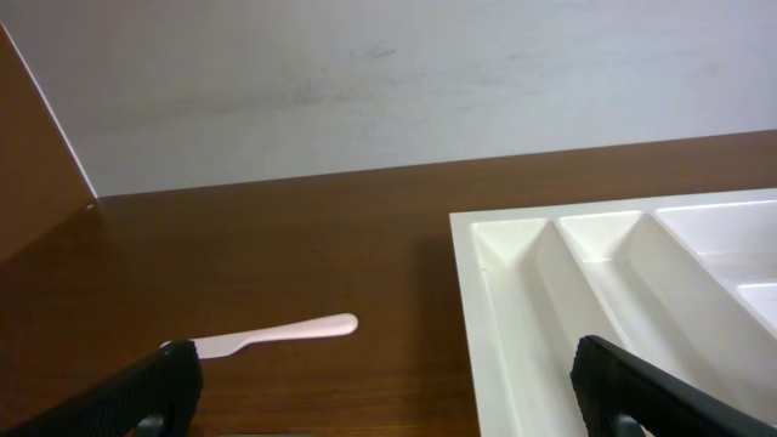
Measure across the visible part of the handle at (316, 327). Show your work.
Real size ≈ 9.4 cm
Edge pixels: (246, 340), (358, 321)
Size in pixels = √((358 - 246)² + (340 - 321)²) = 114 px
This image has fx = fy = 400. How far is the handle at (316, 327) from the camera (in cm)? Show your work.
Distance = focal length × real size / size in pixels = 400 × 9.4 / 114 = 33.0 cm
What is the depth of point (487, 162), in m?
0.585
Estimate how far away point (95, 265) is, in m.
0.464
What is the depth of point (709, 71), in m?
0.533
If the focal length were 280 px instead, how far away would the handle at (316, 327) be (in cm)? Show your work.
Distance = focal length × real size / size in pixels = 280 × 9.4 / 114 = 23.1 cm
